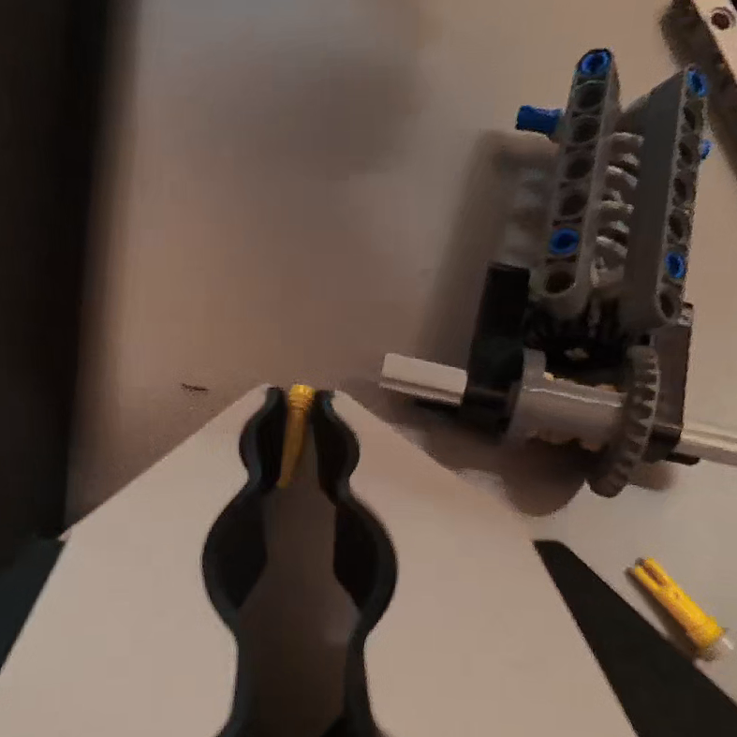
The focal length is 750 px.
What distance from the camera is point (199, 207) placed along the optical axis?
166mm

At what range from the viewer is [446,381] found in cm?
14.5

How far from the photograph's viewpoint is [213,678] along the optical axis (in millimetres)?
72

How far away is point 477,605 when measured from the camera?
84 millimetres

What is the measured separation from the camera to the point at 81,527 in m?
0.093

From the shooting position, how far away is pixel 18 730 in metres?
0.065

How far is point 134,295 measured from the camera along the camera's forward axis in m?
0.158

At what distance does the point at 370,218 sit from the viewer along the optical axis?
0.171 meters
